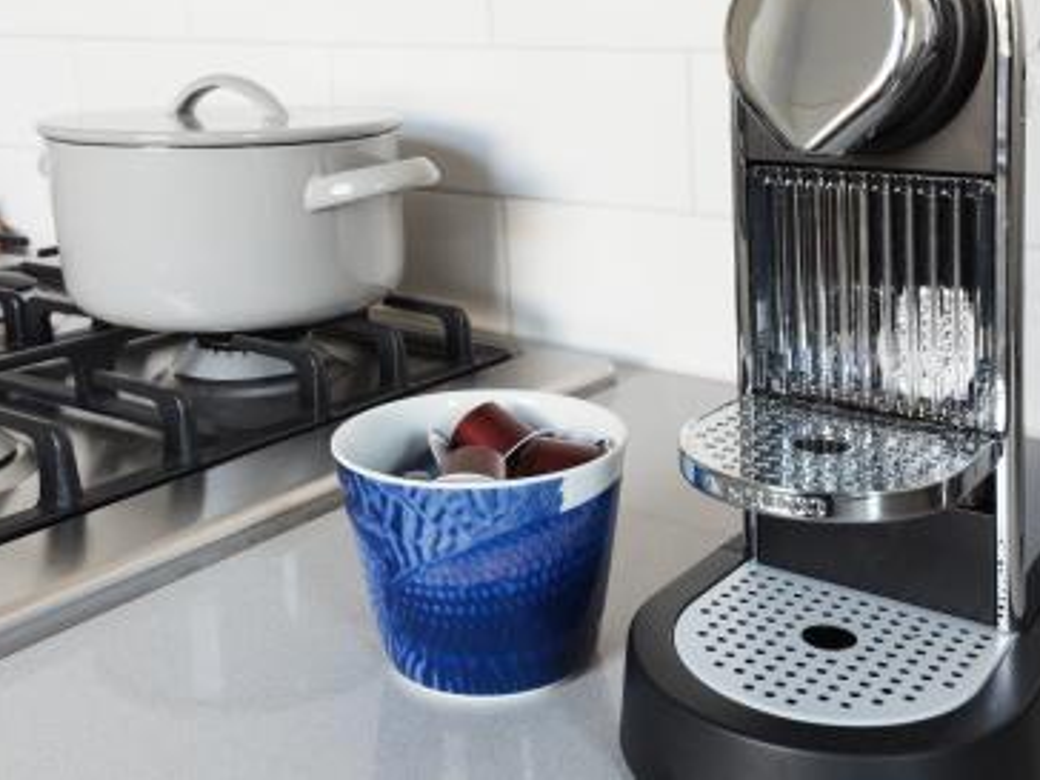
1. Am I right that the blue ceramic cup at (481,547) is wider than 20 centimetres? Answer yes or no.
no
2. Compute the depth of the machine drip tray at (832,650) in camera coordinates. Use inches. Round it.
34
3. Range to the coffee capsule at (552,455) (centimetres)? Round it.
92
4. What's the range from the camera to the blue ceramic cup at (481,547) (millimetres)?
864
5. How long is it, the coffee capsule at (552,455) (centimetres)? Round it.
4
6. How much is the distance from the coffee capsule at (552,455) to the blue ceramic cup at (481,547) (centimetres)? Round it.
7
